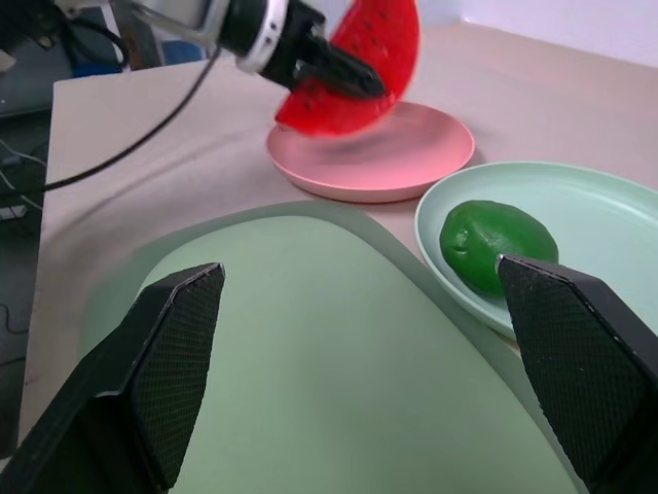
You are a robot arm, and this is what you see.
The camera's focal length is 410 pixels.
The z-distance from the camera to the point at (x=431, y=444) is 178 millimeters.
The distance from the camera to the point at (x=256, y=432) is 187 millimeters.
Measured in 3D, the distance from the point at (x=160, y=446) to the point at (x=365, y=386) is 151 millimeters.
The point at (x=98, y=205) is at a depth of 348 millimeters.
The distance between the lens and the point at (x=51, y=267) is 289 millimeters.
